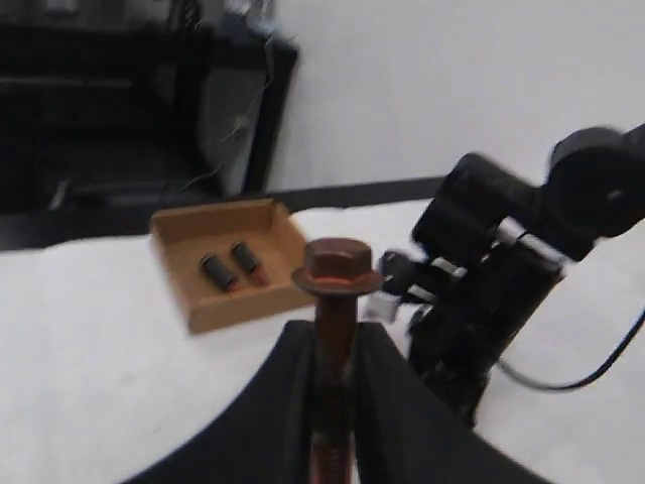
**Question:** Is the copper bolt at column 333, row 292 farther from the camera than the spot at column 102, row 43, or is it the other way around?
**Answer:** spot at column 102, row 43

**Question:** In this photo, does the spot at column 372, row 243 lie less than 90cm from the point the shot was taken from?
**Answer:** yes

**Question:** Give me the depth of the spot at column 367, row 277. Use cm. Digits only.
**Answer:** 10.8

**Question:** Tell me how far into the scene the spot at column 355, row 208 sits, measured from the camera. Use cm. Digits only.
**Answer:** 74.9

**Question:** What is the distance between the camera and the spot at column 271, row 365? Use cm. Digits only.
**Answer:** 9.3

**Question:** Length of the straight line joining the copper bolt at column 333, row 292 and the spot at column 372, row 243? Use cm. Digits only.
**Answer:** 58.3

